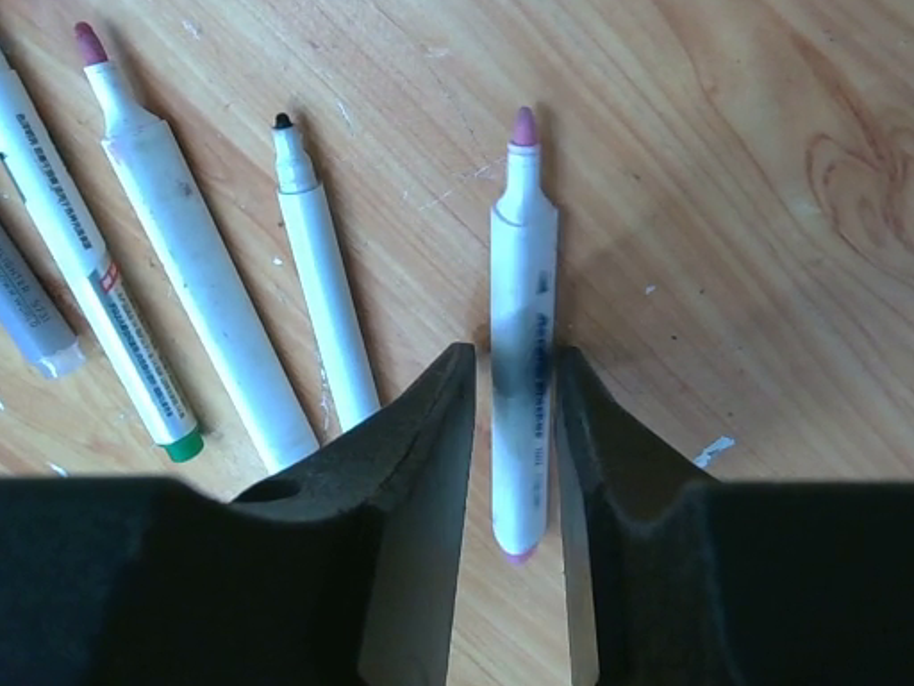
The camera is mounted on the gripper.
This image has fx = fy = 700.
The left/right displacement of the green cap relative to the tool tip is 85 millimeters to the left.
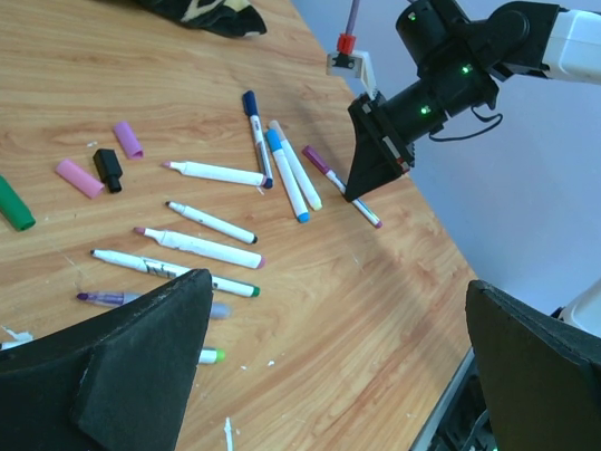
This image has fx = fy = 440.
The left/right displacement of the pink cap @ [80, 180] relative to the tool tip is 182 millimeters to the left.
